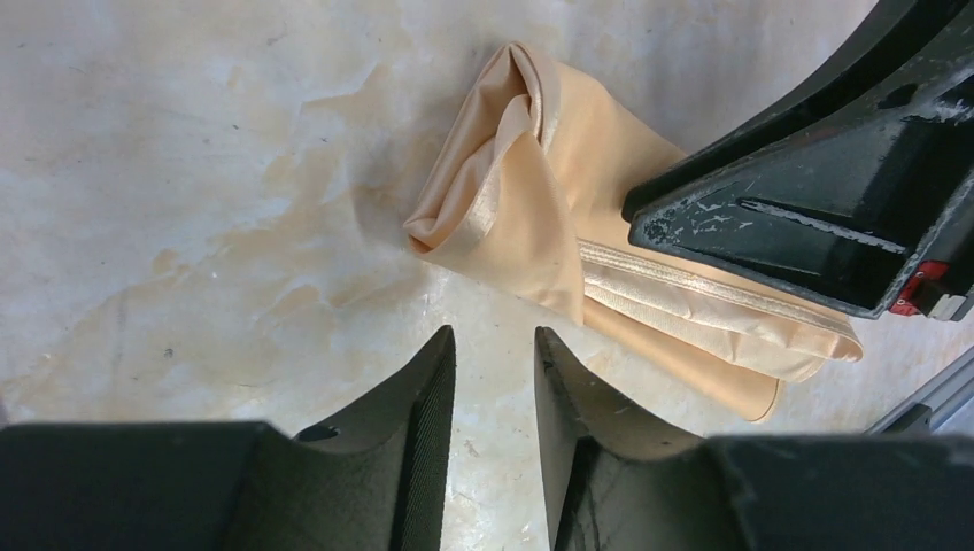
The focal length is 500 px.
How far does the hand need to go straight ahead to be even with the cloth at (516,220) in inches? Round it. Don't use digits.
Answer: One inch
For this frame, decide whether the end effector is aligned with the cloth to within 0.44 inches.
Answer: No
